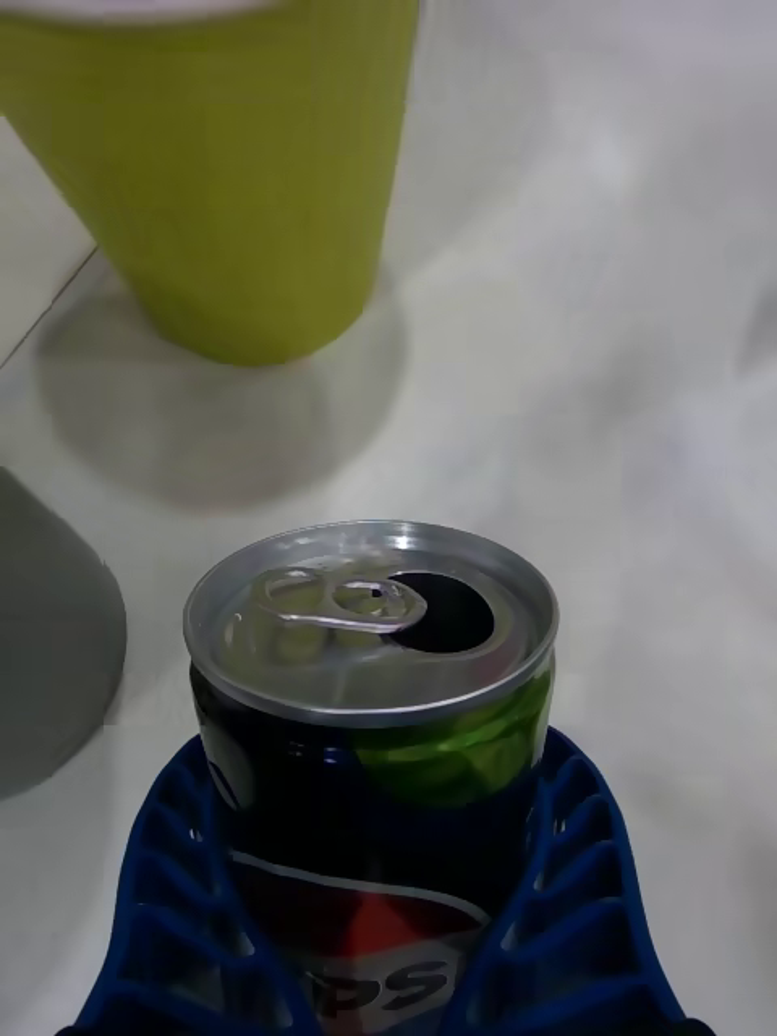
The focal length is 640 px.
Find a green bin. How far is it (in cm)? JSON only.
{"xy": [229, 178], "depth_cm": 23.6}
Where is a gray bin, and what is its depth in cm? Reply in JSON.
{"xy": [49, 633], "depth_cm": 24.7}
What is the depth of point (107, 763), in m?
0.326
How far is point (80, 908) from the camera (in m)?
0.307
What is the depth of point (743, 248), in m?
0.430
